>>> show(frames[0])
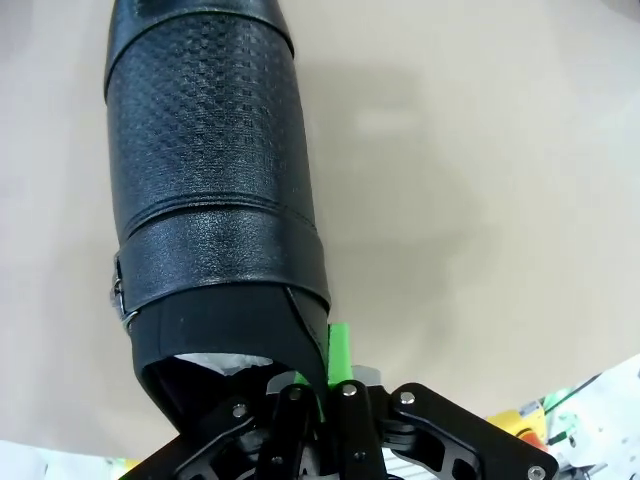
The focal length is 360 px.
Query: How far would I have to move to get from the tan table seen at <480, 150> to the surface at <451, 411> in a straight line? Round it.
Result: 14 centimetres
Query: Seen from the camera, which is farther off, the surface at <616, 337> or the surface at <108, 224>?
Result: the surface at <616, 337>
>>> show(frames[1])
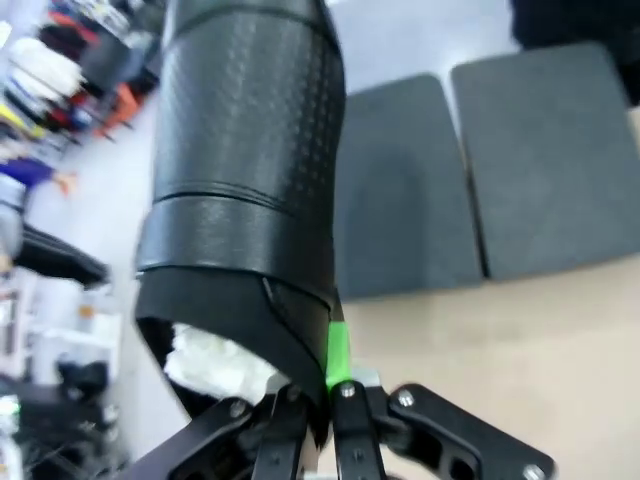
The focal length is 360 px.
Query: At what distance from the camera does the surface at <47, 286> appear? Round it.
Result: 296 centimetres
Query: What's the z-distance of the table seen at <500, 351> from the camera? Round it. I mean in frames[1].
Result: 38 centimetres
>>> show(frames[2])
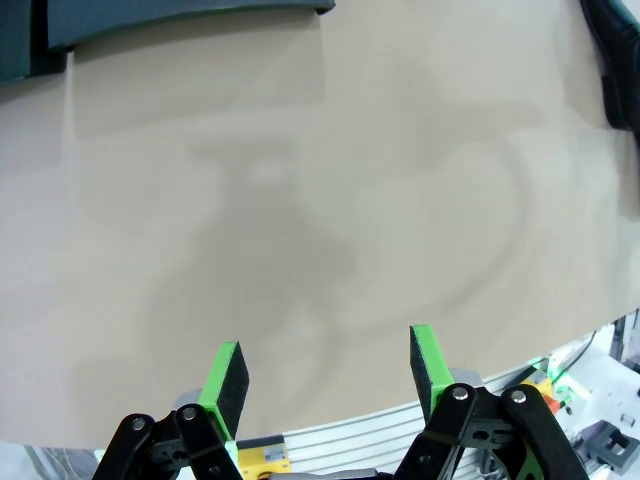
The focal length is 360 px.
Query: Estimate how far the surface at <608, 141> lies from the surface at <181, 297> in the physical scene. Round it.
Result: 56 centimetres
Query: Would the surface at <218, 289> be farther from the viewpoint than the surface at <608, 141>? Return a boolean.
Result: false
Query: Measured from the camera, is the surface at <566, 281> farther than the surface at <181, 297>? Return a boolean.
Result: true
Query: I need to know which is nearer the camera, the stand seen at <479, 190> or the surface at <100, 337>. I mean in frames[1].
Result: the stand seen at <479, 190>
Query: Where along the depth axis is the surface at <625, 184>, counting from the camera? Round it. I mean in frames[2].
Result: 40 centimetres
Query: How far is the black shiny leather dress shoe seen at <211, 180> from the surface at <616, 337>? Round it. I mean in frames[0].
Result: 33 centimetres
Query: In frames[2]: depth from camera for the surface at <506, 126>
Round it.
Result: 33 centimetres
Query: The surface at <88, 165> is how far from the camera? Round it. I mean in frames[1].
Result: 330 centimetres
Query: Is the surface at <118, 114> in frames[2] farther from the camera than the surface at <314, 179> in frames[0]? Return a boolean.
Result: true
